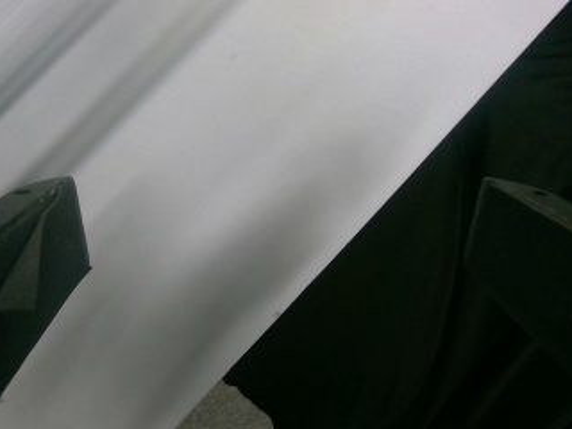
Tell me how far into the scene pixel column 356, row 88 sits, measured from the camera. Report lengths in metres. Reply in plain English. Maybe 0.12 metres.
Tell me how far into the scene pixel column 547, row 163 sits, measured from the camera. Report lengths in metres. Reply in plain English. Maybe 0.22 metres.
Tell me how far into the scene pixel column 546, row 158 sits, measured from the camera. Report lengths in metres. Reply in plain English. Maybe 0.22 metres.
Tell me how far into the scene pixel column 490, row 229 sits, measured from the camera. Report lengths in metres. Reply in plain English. Maybe 0.09 metres.
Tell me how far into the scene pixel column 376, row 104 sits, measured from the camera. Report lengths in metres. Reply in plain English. Maybe 0.13 metres.
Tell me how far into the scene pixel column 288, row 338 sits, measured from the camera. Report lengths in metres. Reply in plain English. Maybe 0.21 metres.
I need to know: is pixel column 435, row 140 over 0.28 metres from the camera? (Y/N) N
